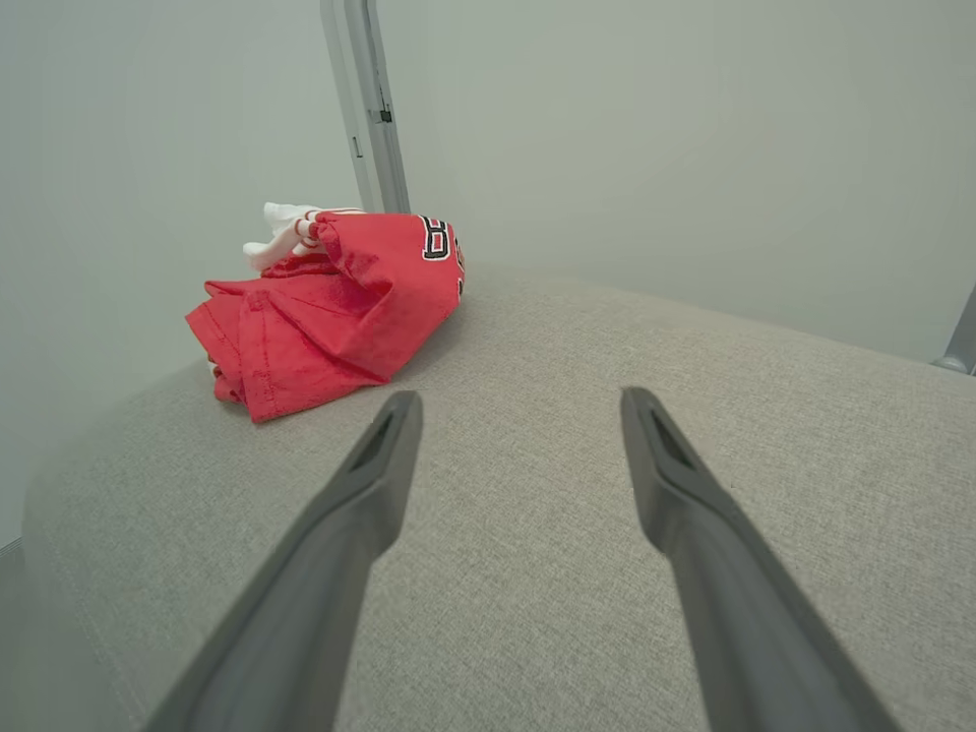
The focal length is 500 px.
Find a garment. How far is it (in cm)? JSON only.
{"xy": [311, 331], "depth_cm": 37.0}
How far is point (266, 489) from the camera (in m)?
0.308
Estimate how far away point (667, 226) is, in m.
0.739
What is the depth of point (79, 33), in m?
0.568
